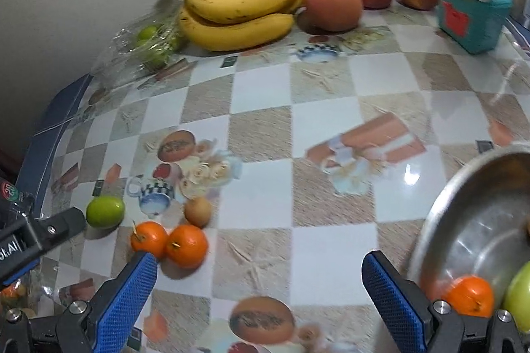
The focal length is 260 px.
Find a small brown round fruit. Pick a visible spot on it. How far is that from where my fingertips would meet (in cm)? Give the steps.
Where the fingertips would meet: at (259, 251), depth ≈ 12.9 cm
Small brown round fruit: at (196, 209), depth ≈ 21.5 cm
Ahead = object depth - fingertip depth = 21.5 - 12.9 = 8.6 cm
Right of the fingertips ≈ -5.3 cm
Down from the fingertips ≈ -1.2 cm
Distance = sqrt(ahead^2 + right^2 + down^2) = sqrt(8.6^2 + (-5.3)^2 + (-1.2)^2) = 10.2 cm
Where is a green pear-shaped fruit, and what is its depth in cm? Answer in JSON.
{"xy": [105, 211], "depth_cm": 24.3}
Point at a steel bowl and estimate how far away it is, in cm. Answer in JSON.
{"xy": [472, 232], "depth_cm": 14.7}
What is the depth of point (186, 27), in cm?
31.4
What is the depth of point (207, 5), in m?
0.279
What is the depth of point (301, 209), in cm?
20.6
